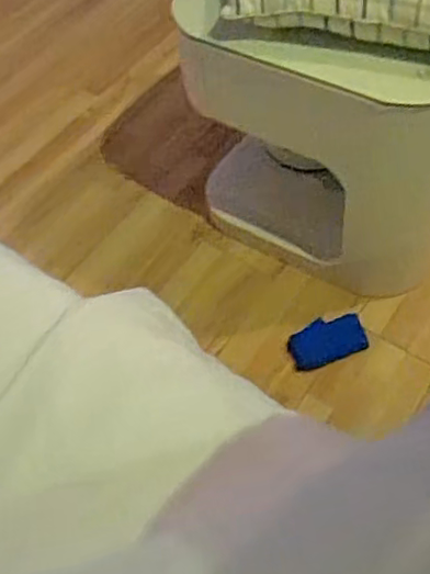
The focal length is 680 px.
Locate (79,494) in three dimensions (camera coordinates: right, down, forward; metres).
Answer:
(-0.142, 0.219, 0.755)

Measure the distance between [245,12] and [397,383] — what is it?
75.2 centimetres

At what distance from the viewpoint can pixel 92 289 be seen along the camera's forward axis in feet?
4.85

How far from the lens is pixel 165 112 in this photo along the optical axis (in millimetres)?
1786

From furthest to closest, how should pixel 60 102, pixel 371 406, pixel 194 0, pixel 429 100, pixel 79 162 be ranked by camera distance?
pixel 60 102 > pixel 79 162 > pixel 371 406 > pixel 194 0 > pixel 429 100

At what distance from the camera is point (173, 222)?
5.221ft

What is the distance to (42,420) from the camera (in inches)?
30.30

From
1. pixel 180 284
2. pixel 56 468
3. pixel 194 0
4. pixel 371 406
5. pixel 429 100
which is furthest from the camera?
pixel 180 284

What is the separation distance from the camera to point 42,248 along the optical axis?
1489 mm

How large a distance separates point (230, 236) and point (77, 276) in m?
0.34

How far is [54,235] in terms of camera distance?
153.0 centimetres

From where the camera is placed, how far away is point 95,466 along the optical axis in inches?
30.18

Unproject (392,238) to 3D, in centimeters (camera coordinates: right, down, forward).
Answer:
(41.6, -11.3, 156.9)

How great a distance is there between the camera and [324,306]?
1410mm

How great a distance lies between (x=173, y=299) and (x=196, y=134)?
51.6cm

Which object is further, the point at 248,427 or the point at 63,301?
the point at 63,301

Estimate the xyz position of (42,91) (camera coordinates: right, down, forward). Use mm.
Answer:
(-465, -530, 1868)

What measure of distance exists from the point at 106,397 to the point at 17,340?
0.31 meters

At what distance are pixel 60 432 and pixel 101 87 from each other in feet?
4.08

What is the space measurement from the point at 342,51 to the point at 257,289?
0.58 meters

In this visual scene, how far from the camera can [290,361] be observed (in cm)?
136.3

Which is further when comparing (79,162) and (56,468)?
(79,162)

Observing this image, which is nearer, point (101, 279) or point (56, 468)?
point (56, 468)
